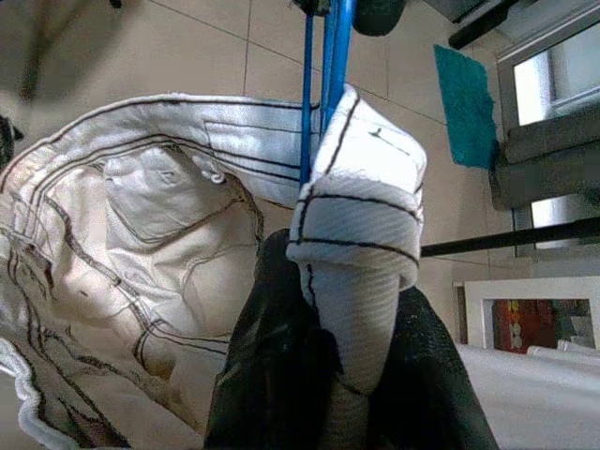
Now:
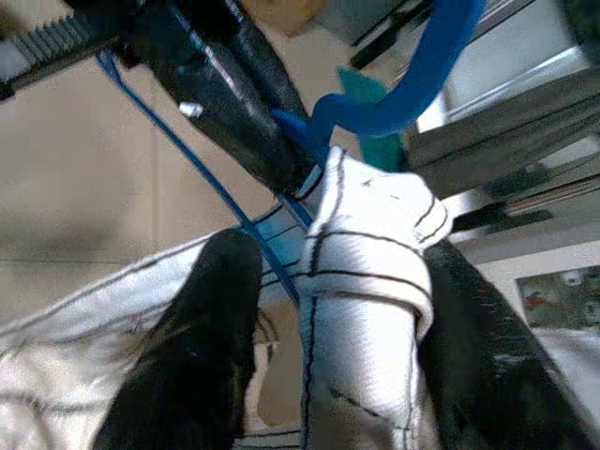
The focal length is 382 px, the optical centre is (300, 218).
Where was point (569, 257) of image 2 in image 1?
out of view
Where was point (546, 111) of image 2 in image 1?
out of view
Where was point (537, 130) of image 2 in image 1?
out of view
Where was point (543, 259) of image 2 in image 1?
out of view
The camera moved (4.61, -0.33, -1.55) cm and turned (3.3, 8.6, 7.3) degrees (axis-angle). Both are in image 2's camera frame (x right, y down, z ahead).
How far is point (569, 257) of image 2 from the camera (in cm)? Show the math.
In image 1: out of view, so can't triangulate
Depth ≈ 97.3 cm
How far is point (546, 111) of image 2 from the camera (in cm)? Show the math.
In image 1: out of view, so can't triangulate
Depth ≈ 103.9 cm
